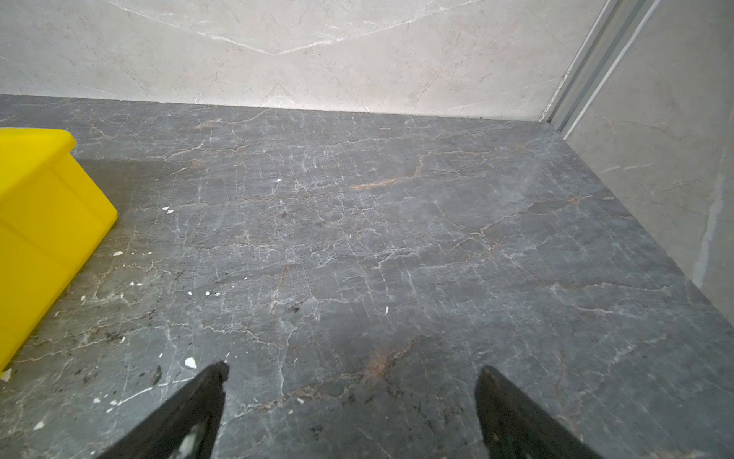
Camera-to-point at x=335, y=286 range? No need to be exact.
0.20 m
Which is farther out, the point at x=391, y=330 or the point at x=381, y=244?
The point at x=381, y=244
Less than 0.66 m between the lens and the point at x=335, y=189? True or false?
True
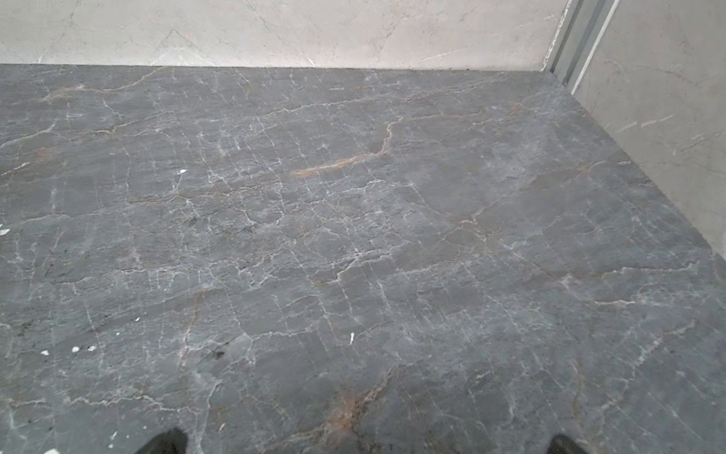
Camera-to-point at x=10, y=400 range? No need to be exact.
0.17 m
Which is farther out, the point at x=338, y=147 or the point at x=671, y=285?
The point at x=338, y=147
Less than 0.1 m between the lens and the point at x=693, y=108? True or false?
False
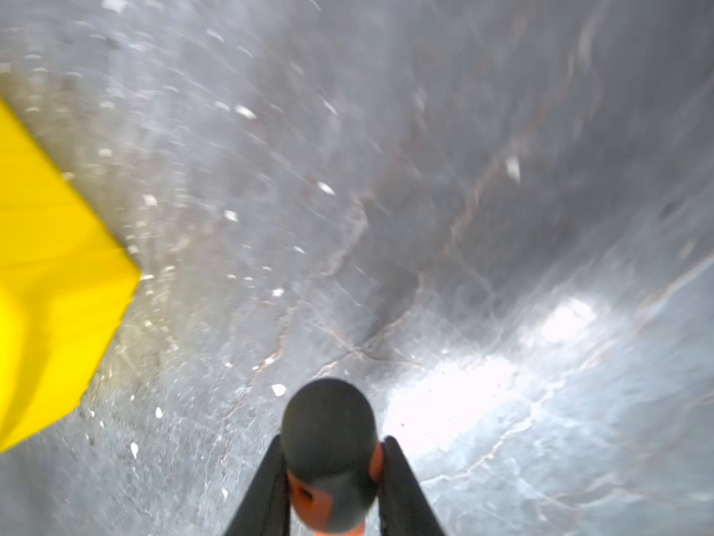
Camera-to-point at x=158, y=184 range? No need to be exact.
0.18 m
Which is farther out, the point at x=85, y=437 or the point at x=595, y=402?
The point at x=85, y=437
Less than 0.09 m between the lens and the point at x=174, y=191? True or false?
False
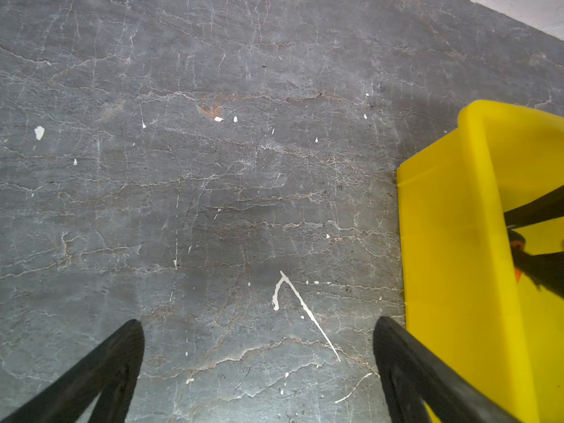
Camera-to-point at x=51, y=16 range? No need to be exact.
0.17 m
Which is farther out, the point at x=447, y=146 or the point at x=137, y=407?
The point at x=447, y=146
Less than 0.25 m between the lens and the point at x=455, y=317? True or false?
True
